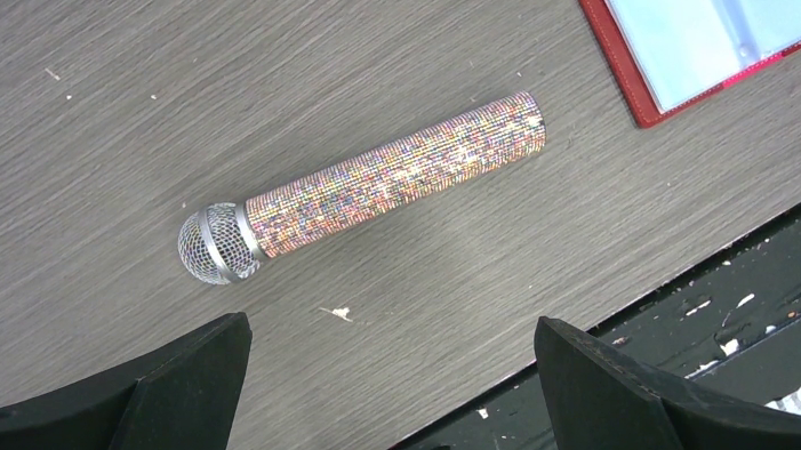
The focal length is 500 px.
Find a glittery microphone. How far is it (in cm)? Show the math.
Position in the image: (233, 234)
Endpoints: (181, 259), (544, 126)
Apparent size = √((544 − 181)² + (259 − 126)²) = 387 px
Physical size ≈ 22.7 cm
Distance from the camera = focal length × physical size ÷ apparent size = 500 × 22.7 ÷ 387 = 29.3 cm
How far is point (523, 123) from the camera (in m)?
0.289
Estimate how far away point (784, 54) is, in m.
0.317
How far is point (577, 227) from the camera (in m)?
0.333
